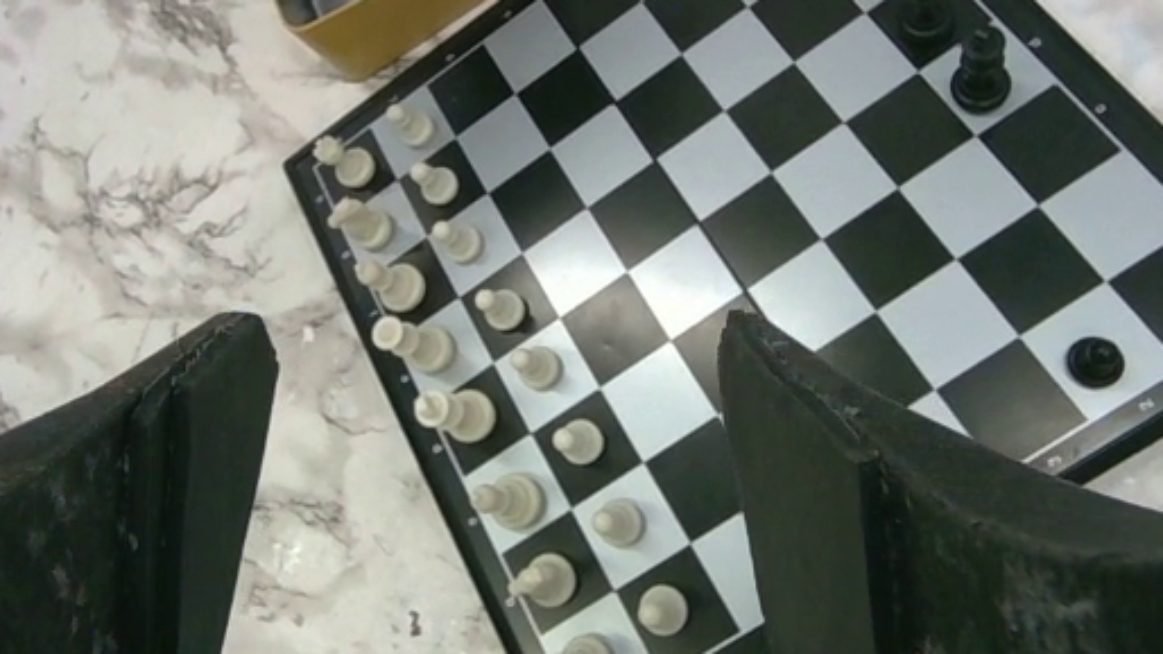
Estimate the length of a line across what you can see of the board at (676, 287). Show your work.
Actual size: about 28.3 cm
Opposite edges: (412, 445), (1081, 47)
Size in pixels = sqrt((1081 - 412)^2 + (445 - 47)^2) = 778 px
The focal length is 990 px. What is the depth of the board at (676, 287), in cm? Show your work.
Depth = focal length * actual size / size in pixels = 990 * 28.3 / 778 = 36.0 cm
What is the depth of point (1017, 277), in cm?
32.1
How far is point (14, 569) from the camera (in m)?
0.07
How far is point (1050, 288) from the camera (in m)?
0.32
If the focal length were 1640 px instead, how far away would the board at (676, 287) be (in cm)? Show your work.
Depth = focal length * actual size / size in pixels = 1640 * 28.3 / 778 = 59.7 cm
